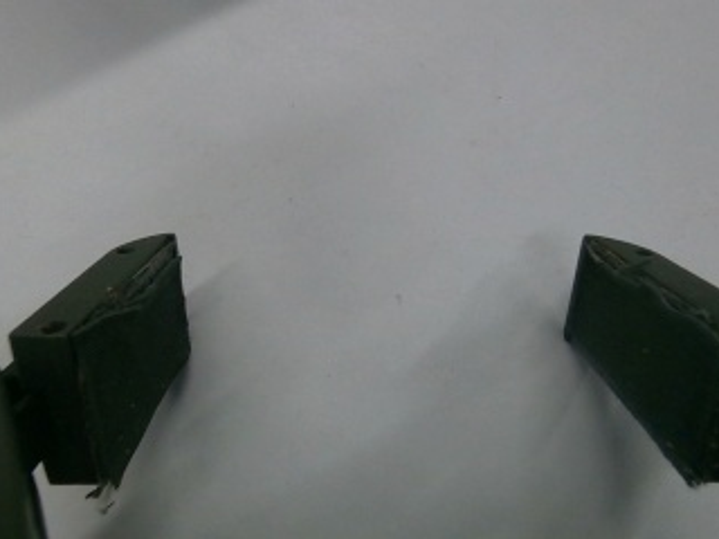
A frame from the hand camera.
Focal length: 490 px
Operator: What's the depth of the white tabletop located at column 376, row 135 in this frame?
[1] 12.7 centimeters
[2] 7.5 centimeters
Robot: [1]
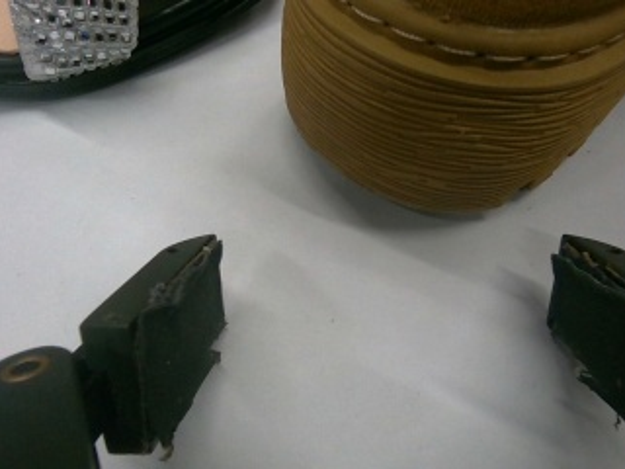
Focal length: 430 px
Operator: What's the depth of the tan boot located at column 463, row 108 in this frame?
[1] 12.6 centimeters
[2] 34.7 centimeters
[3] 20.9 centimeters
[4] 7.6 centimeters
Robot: [4]
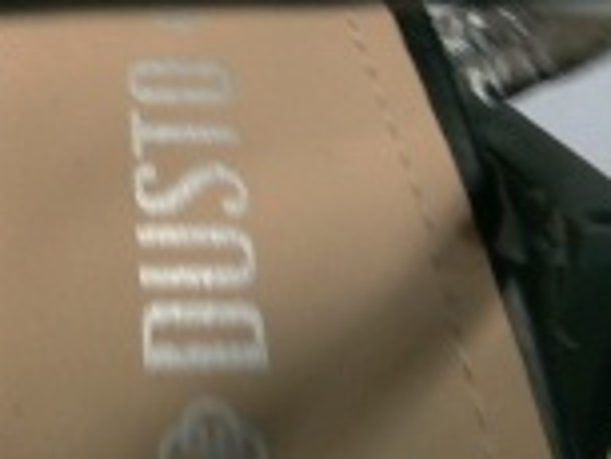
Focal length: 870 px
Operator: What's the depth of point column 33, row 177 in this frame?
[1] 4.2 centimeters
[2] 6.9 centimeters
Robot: [2]
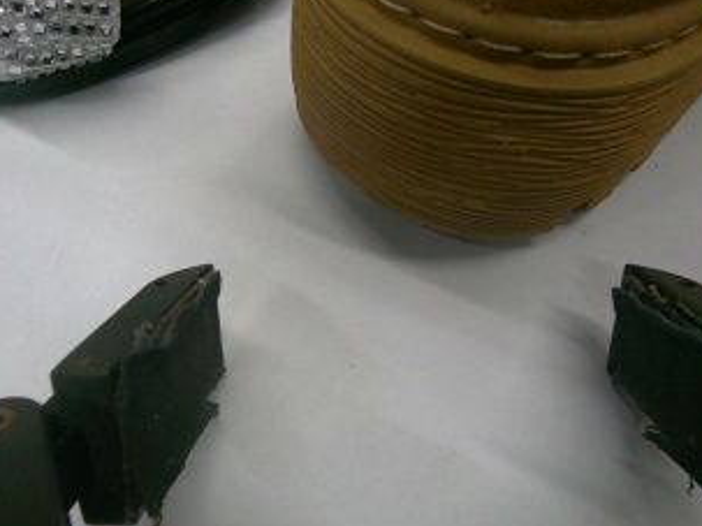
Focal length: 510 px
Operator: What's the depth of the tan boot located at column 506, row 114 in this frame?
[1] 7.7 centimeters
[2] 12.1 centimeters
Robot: [1]
